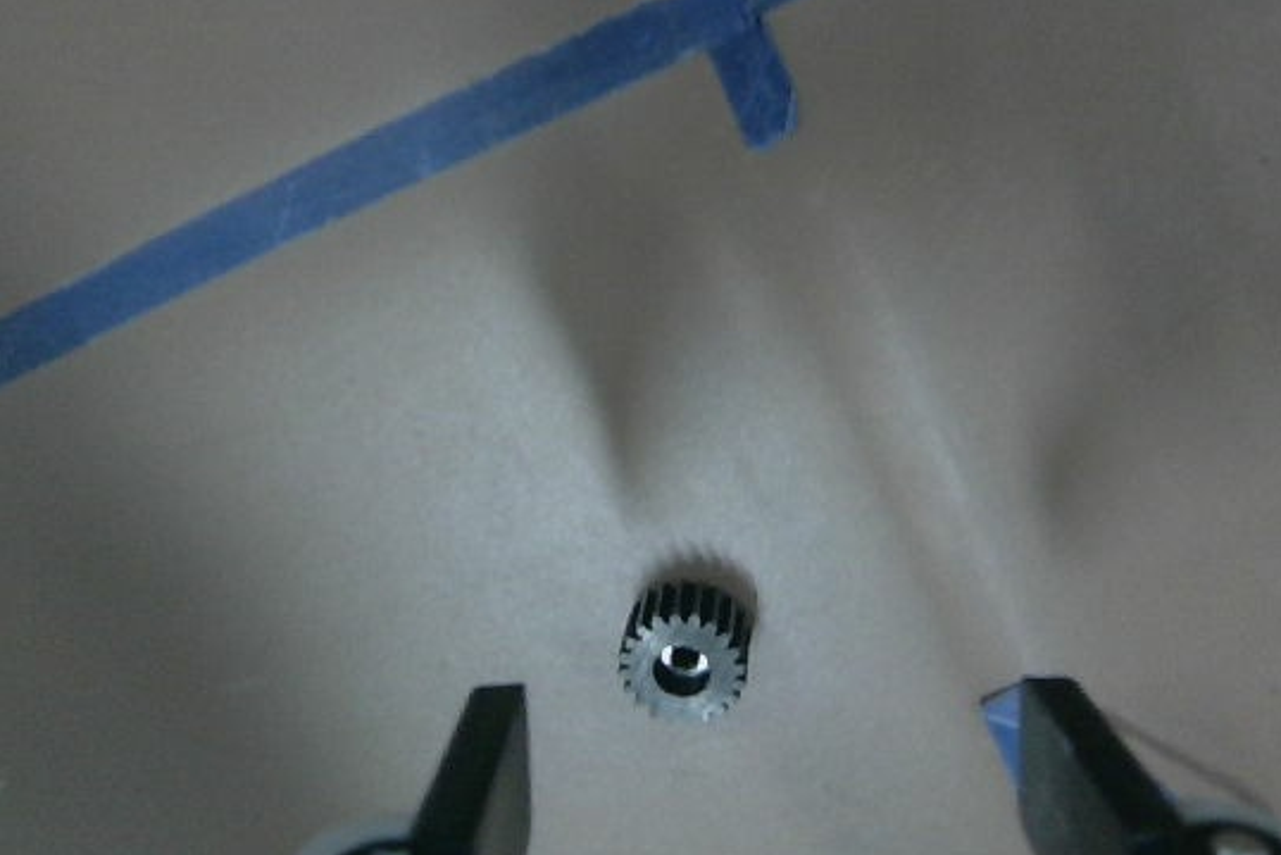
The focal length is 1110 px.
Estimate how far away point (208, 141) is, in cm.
17.6
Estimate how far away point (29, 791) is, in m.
0.216
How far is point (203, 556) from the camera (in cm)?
19.7
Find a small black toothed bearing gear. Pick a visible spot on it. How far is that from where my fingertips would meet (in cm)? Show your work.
Where the fingertips would meet: pixel (769, 730), depth ~ 16.0 cm
Small black toothed bearing gear: pixel (686, 629), depth ~ 18.1 cm
Forward = object depth - fingertip depth = 18.1 - 16.0 = 2.1 cm
Right of the fingertips ~ -1.2 cm
Down from the fingertips ~ -0.9 cm
Straight-line distance = sqrt(forward**2 + right**2 + down**2) = sqrt(2.1**2 + (-1.2)**2 + (-0.9)**2) = 2.6 cm
